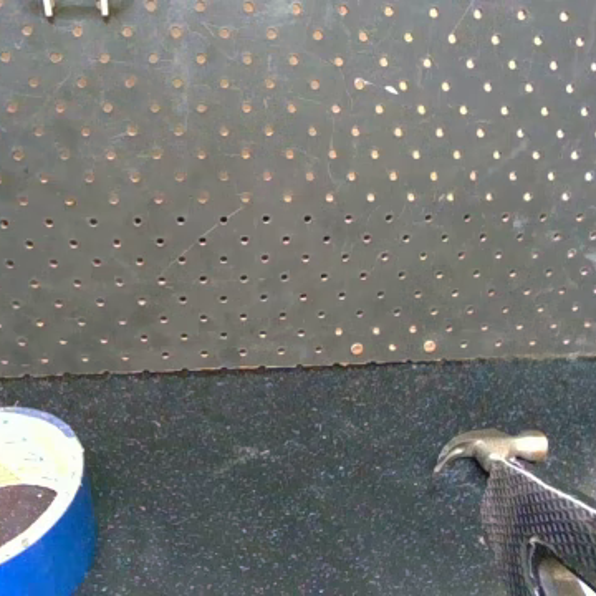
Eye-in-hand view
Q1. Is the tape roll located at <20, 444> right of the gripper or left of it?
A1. The tape roll located at <20, 444>? left.

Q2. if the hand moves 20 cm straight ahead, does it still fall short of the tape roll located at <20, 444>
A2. No

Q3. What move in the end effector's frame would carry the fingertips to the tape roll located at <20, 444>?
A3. It's 10.9 cm to the left, 11.4 cm down and 12.6 cm forward.

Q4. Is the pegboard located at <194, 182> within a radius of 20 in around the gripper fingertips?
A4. Yes

